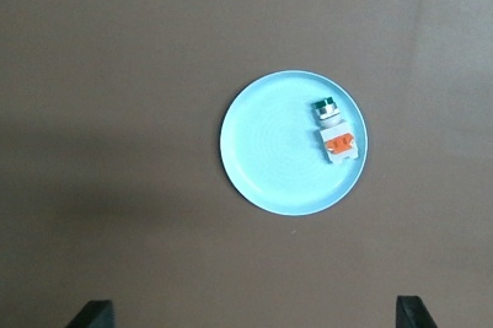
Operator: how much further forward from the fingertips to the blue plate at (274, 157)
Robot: 45 centimetres
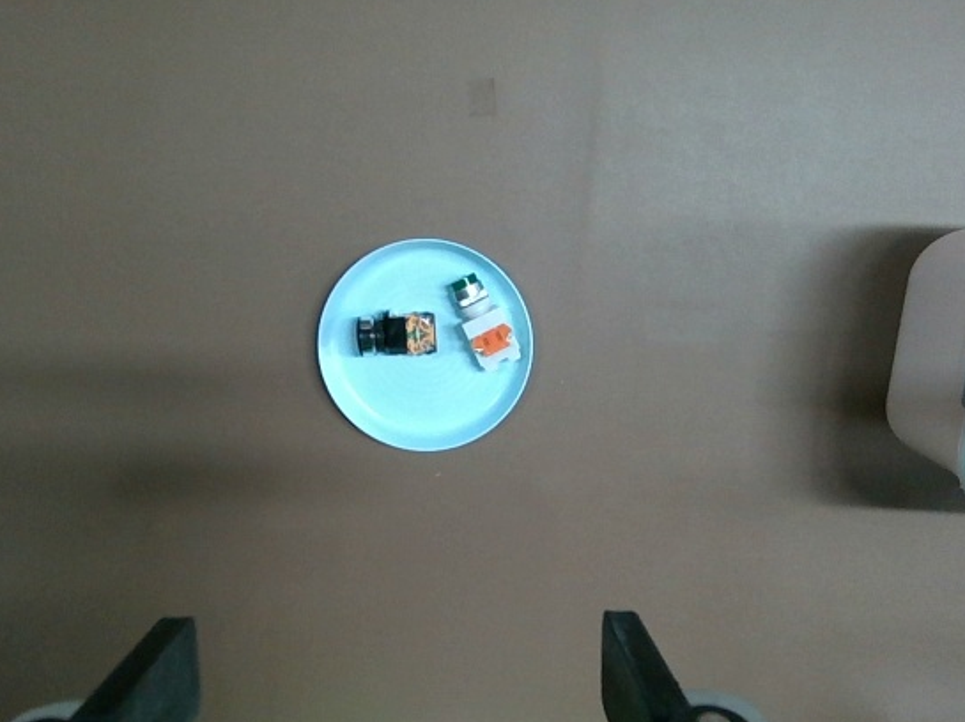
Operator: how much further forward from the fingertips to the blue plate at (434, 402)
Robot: 45 centimetres
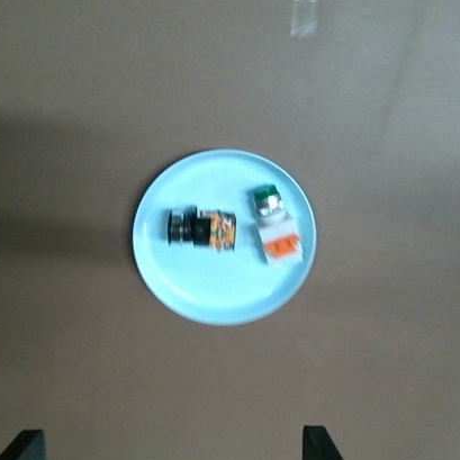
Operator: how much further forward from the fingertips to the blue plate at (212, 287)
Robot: 31 centimetres
